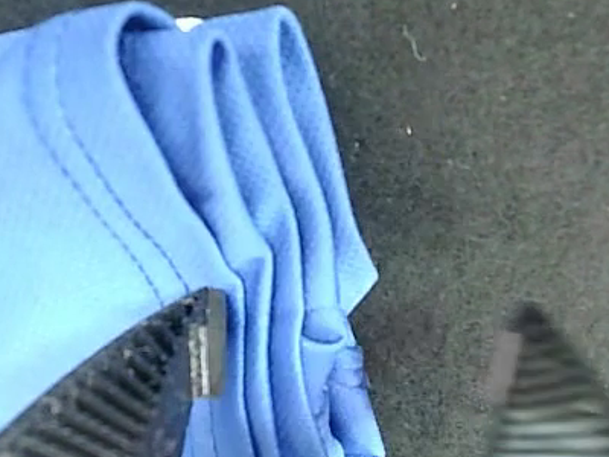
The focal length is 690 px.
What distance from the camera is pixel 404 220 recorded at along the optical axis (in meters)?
0.140

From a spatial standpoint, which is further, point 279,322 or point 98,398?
point 279,322

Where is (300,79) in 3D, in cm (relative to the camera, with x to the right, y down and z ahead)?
(-0.1, -2.5, 11.6)

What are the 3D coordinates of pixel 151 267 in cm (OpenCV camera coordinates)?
(-2.6, 0.7, 11.7)

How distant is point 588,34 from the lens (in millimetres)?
124

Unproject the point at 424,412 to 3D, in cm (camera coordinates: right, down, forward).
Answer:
(2.7, 4.1, 16.0)

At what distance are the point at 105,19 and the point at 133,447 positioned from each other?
0.064 metres

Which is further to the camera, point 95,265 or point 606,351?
point 606,351

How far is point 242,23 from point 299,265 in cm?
4.2

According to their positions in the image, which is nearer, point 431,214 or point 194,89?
point 194,89

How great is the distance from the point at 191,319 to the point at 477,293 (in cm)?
6.4

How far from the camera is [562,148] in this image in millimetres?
133

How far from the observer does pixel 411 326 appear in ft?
0.495

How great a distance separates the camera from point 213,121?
112 mm

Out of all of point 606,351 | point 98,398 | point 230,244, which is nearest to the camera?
point 98,398

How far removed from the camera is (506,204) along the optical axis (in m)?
0.138

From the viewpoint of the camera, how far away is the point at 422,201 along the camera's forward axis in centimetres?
13.8

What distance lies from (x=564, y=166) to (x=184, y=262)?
7.3cm

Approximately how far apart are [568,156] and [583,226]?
15 mm

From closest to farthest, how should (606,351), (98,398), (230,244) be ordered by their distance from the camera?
(98,398) → (230,244) → (606,351)

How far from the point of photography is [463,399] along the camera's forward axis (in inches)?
6.25

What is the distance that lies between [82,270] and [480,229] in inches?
3.03

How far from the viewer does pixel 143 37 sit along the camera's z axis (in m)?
0.110
